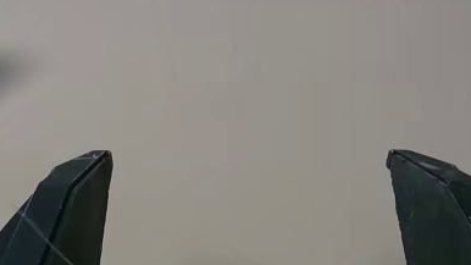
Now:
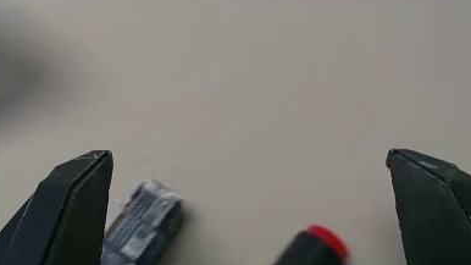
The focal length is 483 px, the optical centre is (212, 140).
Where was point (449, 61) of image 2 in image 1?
[288, 157]
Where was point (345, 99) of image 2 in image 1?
[197, 212]
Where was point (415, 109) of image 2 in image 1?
[262, 208]
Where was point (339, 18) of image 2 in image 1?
[186, 137]
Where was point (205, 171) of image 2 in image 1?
out of view
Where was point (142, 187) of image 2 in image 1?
out of view
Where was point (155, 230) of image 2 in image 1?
out of view
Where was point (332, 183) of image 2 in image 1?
out of view
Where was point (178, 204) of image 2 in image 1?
out of view
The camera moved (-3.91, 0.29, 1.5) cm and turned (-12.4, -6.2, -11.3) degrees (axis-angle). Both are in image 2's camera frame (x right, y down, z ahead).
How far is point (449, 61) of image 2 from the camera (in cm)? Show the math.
Match in image 1: (288, 157)
Lens distortion: small
With the camera's turn undone = (288, 157) rotated by (12.4, 6.2, 11.3) degrees = (349, 72)
Disparity in x = 349 − 449 = -100 px
Pixels from centre = 349 − 212 = 137 px
Depth = (focal length × move right − pixels from centre × move ahead) / disparity = (483 × (-3.91) − 137 × 1.5) / (-100) = (-1888.53 − 205.5) / (-100) = -2094.03 / (-100) = 20.9 cm
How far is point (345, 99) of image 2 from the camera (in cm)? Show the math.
Match in image 1: (197, 212)
Lens distortion: small
With the camera's turn undone = (197, 212) rotated by (12.4, 6.2, 11.3) degrees = (246, 108)
Disparity in x = 246 − 345 = -99 px
Pixels from centre = 246 − 212 = 34 px
Depth = (focal length × move right − pixels from centre × move ahead) / disparity = (483 × (-3.91) − 34 × 1.5) / (-99) = (-1888.53 − 51) / (-99) = -1939.53 / (-99) = 19.6 cm
